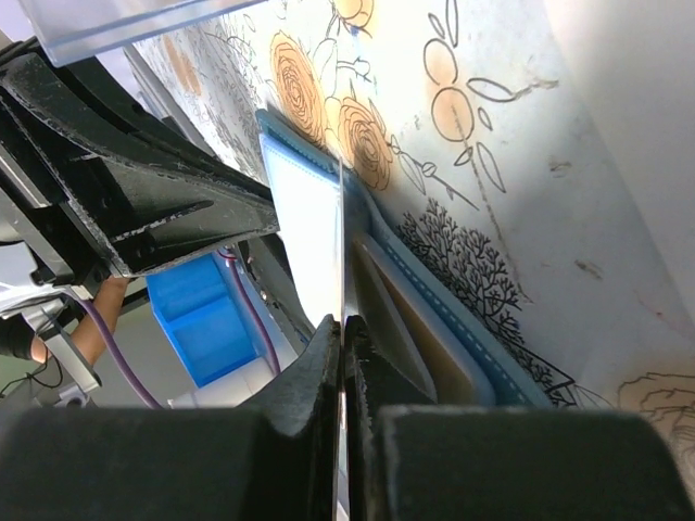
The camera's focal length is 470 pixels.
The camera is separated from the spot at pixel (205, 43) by 235 millimetres.
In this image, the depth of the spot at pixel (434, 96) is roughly 96 millimetres.
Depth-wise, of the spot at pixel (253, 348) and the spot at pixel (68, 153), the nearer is the spot at pixel (68, 153).
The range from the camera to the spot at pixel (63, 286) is 209 millimetres.
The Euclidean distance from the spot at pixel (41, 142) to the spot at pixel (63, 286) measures 64 millimetres.
